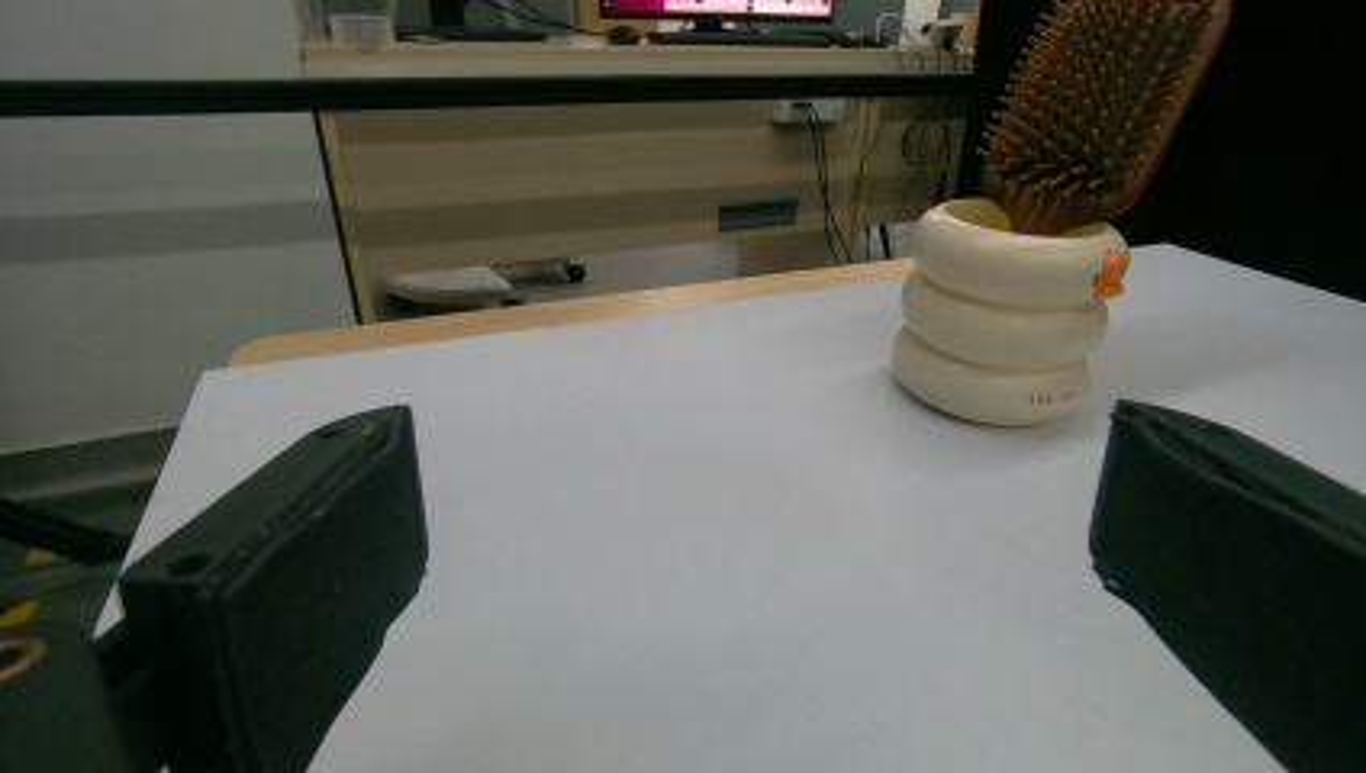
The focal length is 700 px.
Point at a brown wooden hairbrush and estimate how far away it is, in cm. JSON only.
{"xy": [1116, 56], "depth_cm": 33.8}
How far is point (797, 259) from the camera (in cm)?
177.2
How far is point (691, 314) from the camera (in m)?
0.488
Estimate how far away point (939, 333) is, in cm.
35.4
